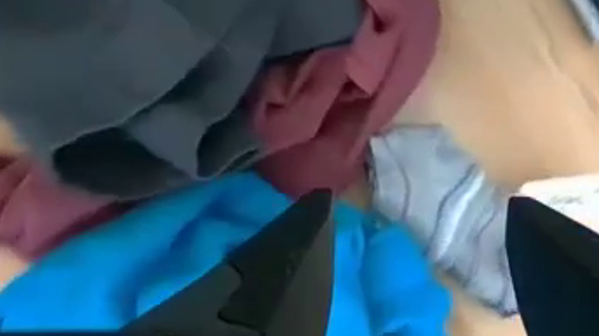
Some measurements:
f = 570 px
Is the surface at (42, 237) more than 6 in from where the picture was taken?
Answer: Yep.
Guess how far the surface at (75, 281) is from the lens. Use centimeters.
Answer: Its depth is about 25.3 cm.
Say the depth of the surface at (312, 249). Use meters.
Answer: Approximately 0.081 m.
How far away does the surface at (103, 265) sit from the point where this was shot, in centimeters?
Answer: 25.2 cm from the camera.
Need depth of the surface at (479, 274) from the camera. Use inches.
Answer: About 11.0 in from the camera.
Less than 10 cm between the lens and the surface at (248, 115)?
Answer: Nope.
